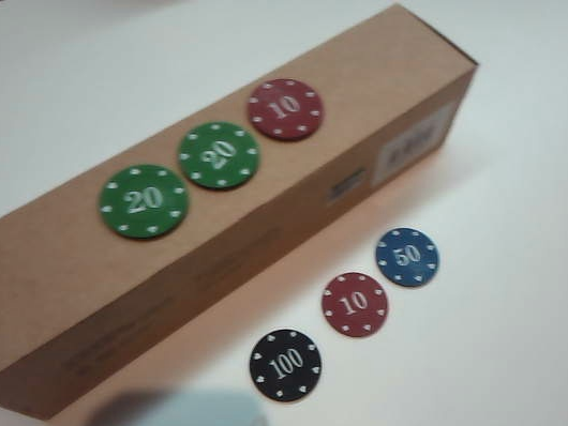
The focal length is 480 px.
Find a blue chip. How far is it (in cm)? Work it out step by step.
Position in the image: (407, 258)
Endpoints: (375, 257), (438, 257)
Span in pixels = 438 - 375 = 63 px
Physical span ≈ 3.9 cm
Distance from the camera = focal length · physical span / span in pixels = 480 · 3.9 / 63 = 29.7 cm
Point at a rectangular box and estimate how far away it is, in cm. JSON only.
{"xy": [66, 278], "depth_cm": 20.3}
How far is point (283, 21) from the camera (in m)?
0.37
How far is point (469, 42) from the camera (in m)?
0.38
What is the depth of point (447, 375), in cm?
26.4
